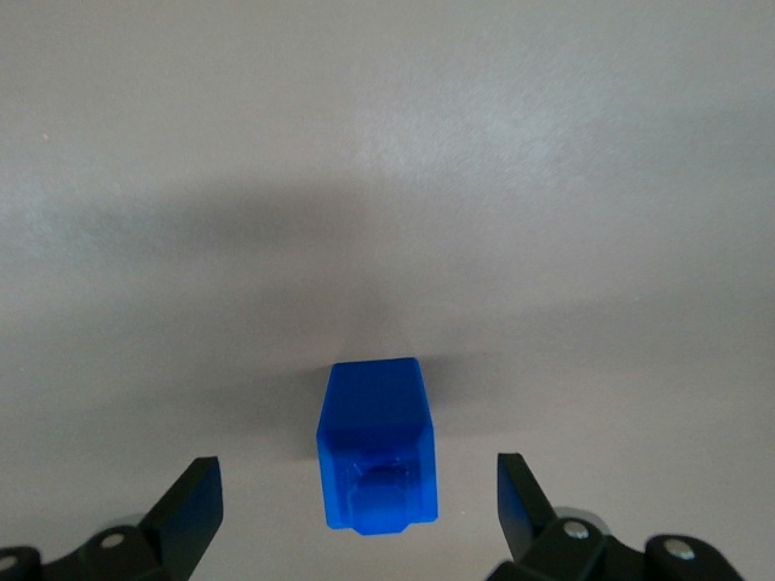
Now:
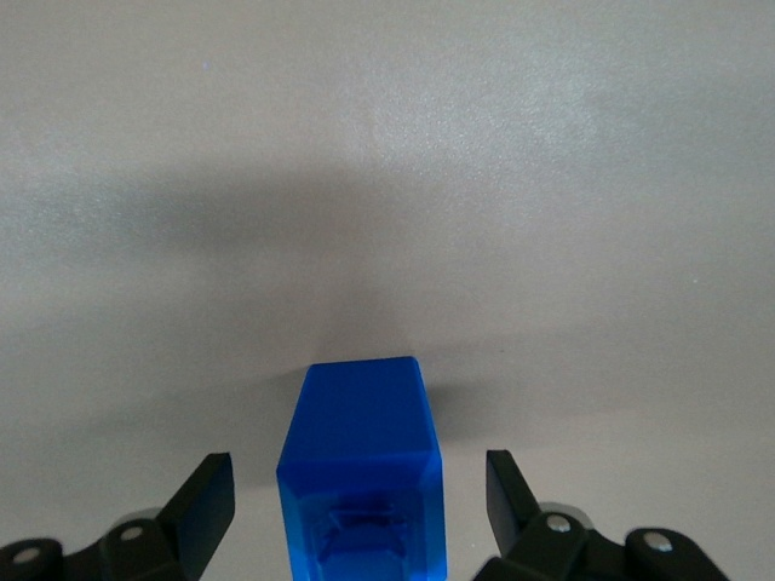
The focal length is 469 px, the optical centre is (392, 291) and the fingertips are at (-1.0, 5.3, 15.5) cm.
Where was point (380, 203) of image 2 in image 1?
[385, 213]
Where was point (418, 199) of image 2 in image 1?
[421, 208]
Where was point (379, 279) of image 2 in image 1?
[387, 284]
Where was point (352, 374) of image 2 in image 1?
[367, 369]
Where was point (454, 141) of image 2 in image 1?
[456, 158]
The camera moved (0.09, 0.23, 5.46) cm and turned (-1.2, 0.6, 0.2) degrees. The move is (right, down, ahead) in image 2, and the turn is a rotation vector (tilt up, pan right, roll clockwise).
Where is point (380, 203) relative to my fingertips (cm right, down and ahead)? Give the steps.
In image 1: (385, 213)
Lens distortion: small
Without the rotation = (385, 213) rotated by (1.2, -0.6, -0.2) degrees = (380, 203)
Disparity in x = 380 - 380 = 0 px, too small to triangulate
Depth by eye ~ 18.0 cm
Right of the camera = (x - centre x) * depth / focal length = (380 - 392) * 18.0 / 469 = -0.5 cm
Down from the camera = (y - centre y) * depth / focal length = (203 - 291) * 18.0 / 469 = -3.4 cm
From the fingertips = (right, down, depth) - fingertips = (-0.5, -3.4, 18.0) - (-1.0, 5.3, 15.5) = (0.5, -8.7, 2.5) cm
Between the fingers? no
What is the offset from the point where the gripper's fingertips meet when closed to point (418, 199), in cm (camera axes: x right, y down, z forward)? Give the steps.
In image 1: (421, 208)
Lens distortion: small
Without the rotation = (421, 208) rotated by (1.2, -0.6, -0.2) degrees = (416, 198)
Disparity in x = 416 - 418 = -2 px, too small to triangulate
Depth by eye ~ 18.0 cm
Right of the camera = (x - centre x) * depth / focal length = (418 - 392) * 18.0 / 469 = 1.0 cm
Down from the camera = (y - centre y) * depth / focal length = (199 - 291) * 18.0 / 469 = -3.5 cm
From the fingertips = (right, down, depth) - fingertips = (1.0, -3.5, 18.0) - (-1.0, 5.3, 15.5) = (2.0, -8.8, 2.5) cm
Between the fingers? no
